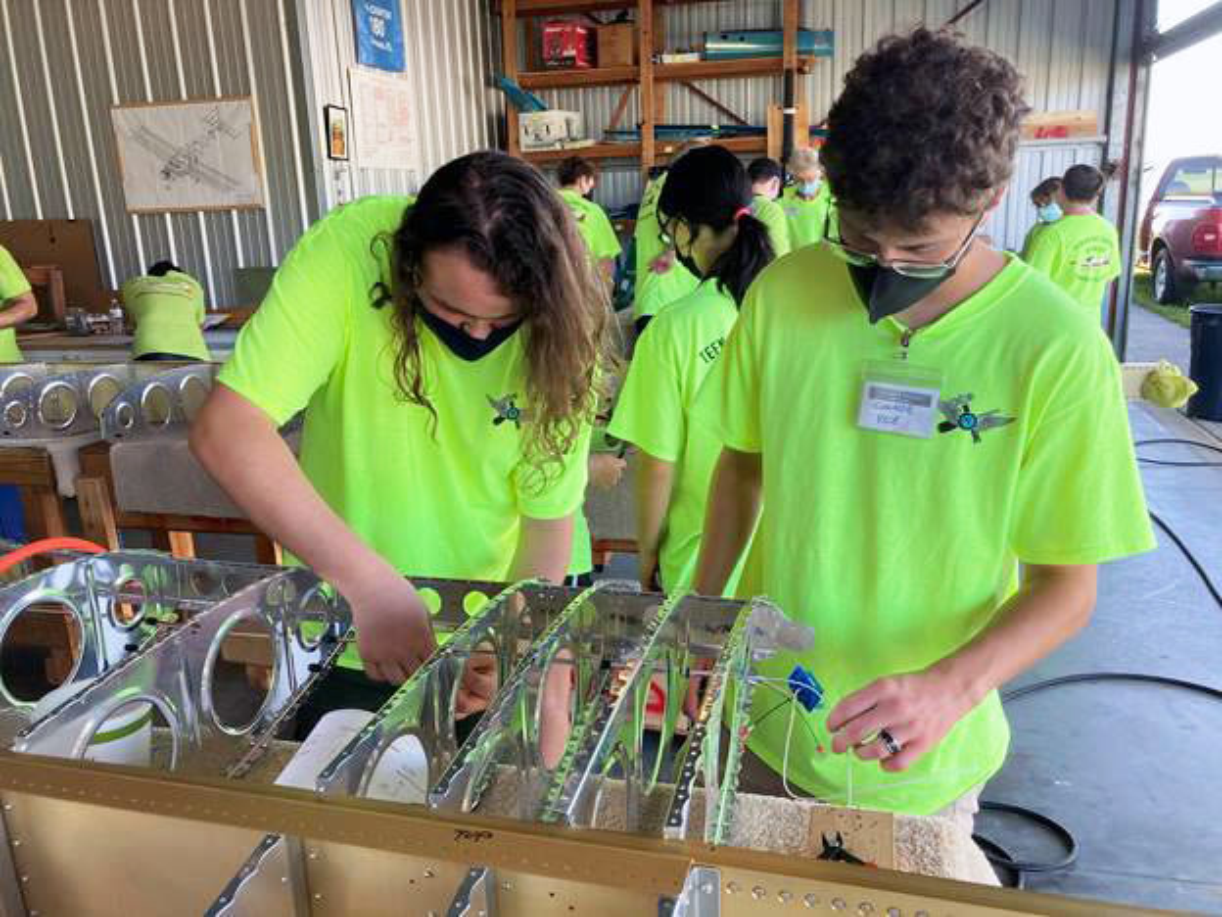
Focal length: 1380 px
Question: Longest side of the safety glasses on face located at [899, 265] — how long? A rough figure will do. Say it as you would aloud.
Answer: Fifteen centimetres

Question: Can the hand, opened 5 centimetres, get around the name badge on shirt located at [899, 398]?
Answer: No

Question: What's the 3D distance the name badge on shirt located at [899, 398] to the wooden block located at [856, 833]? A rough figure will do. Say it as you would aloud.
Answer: Forty-eight centimetres

